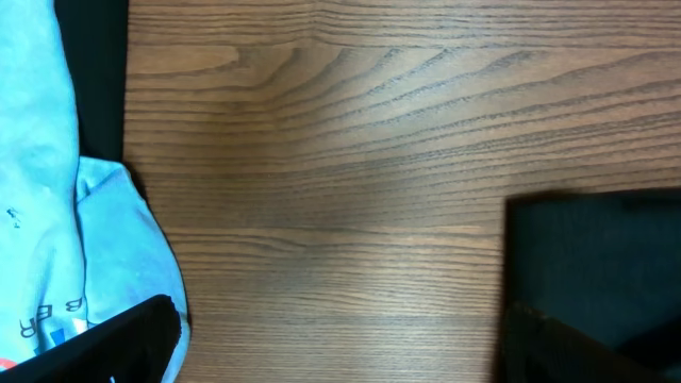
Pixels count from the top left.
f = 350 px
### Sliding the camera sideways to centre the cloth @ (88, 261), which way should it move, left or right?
left

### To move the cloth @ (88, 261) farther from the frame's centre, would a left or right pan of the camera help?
right

